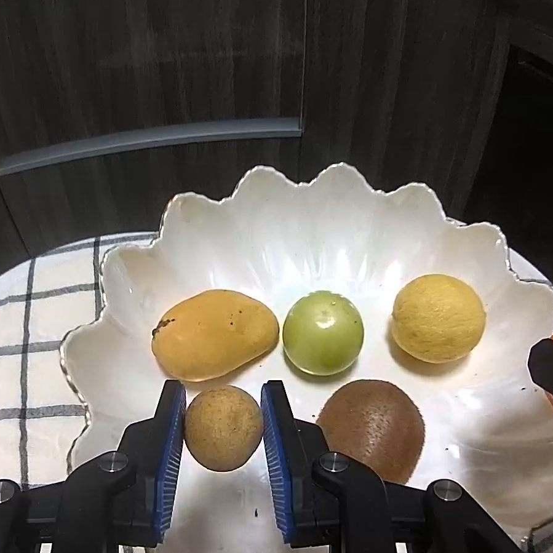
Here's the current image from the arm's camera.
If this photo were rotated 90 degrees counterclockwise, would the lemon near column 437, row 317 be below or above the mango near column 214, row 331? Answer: Above
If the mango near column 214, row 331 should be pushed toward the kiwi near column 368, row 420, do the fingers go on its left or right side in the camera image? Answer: Left
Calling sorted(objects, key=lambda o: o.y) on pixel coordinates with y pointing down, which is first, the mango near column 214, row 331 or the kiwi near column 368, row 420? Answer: The mango
